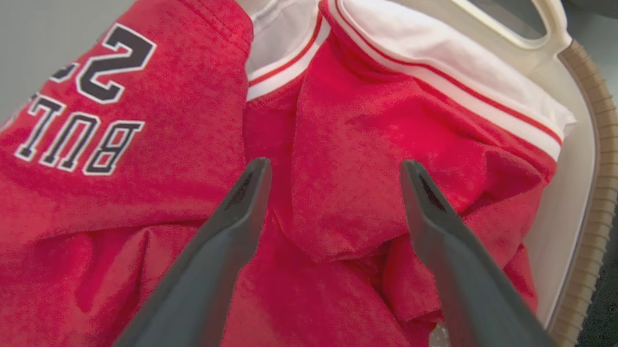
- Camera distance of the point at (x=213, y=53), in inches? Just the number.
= 6.1
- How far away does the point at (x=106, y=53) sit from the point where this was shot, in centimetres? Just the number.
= 12.9
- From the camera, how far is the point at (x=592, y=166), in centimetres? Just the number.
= 16.0
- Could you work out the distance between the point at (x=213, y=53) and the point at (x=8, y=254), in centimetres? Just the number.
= 11.4
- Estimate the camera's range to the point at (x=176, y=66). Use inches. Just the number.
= 5.7
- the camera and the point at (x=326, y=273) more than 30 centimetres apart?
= nope
